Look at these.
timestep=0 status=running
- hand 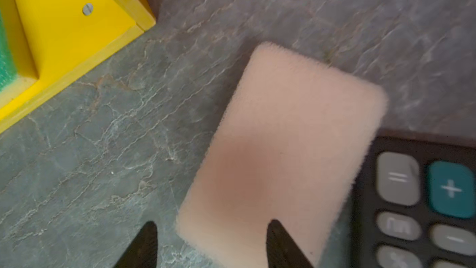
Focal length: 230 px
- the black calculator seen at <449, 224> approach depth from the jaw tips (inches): 0.2
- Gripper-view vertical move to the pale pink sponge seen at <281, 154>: up
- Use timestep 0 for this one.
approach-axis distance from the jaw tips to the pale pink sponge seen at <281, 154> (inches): 1.2
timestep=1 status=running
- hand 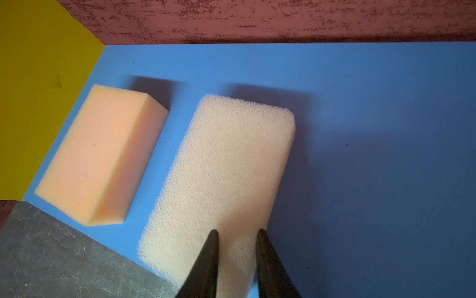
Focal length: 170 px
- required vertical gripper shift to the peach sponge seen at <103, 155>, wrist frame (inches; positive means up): +0.9
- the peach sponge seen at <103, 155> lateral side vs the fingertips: left
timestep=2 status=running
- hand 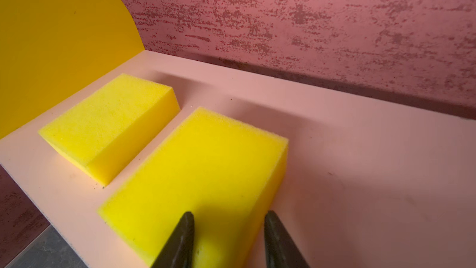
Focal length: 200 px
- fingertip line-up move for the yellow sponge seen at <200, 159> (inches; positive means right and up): (-0.5, +0.4)
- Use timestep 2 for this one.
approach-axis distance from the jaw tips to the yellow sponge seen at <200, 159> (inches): 1.3
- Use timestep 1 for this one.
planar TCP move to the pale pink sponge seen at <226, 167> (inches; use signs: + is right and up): (-0.1, +1.2)
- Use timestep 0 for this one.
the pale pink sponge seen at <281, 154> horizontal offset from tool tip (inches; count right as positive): +1.5
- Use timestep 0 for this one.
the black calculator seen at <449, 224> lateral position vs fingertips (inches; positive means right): +4.3
